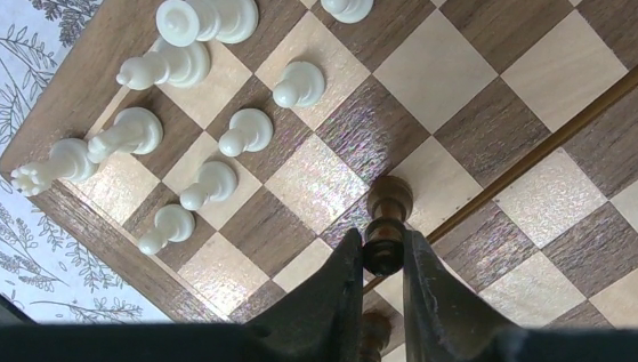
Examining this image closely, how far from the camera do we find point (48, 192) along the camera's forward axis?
224 mm

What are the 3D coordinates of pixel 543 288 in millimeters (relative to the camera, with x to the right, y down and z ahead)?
(88, 42, 182)

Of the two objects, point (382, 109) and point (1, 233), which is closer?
point (382, 109)

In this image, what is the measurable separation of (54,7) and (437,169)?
170mm

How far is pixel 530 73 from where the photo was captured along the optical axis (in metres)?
0.15

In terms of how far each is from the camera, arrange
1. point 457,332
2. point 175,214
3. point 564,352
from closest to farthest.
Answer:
point 564,352
point 457,332
point 175,214

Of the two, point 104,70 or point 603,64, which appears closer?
point 603,64

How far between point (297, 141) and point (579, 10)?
0.344ft

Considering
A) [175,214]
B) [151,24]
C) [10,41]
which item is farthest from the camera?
[10,41]

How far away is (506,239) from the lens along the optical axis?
178mm

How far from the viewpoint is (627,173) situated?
158 mm

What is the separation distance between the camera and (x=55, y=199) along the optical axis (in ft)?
0.73

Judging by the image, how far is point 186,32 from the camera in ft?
0.46

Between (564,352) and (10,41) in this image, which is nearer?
(564,352)

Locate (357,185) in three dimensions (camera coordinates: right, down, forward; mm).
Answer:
(15, 2, 185)

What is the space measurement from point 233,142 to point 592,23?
0.397 ft

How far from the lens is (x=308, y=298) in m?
0.09

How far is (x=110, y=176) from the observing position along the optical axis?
0.697 ft

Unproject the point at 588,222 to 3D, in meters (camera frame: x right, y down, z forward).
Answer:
(0.098, 0.015, 0.168)

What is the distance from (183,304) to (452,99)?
0.15m

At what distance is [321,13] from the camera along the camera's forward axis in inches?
6.52

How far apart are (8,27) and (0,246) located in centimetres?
11.5

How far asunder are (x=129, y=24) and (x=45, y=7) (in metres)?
0.06
